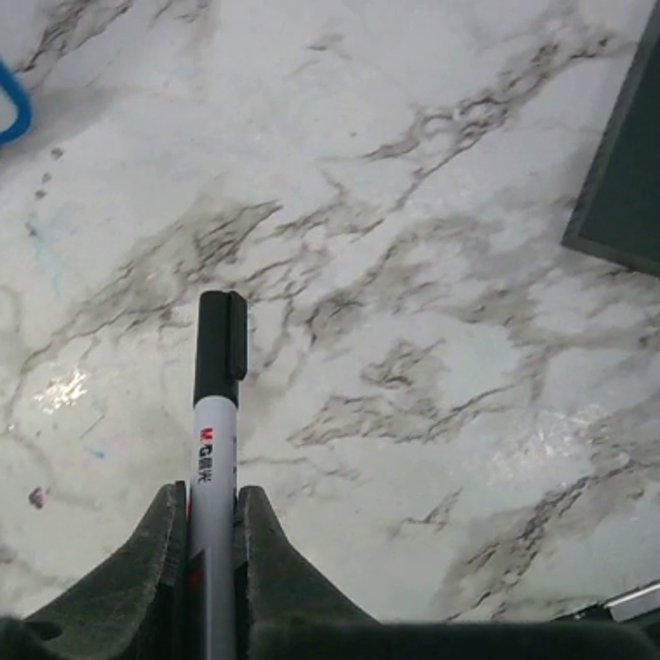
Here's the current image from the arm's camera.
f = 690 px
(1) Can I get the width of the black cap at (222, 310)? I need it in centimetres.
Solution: 1.2
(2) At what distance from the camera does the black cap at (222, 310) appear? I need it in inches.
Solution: 7.0
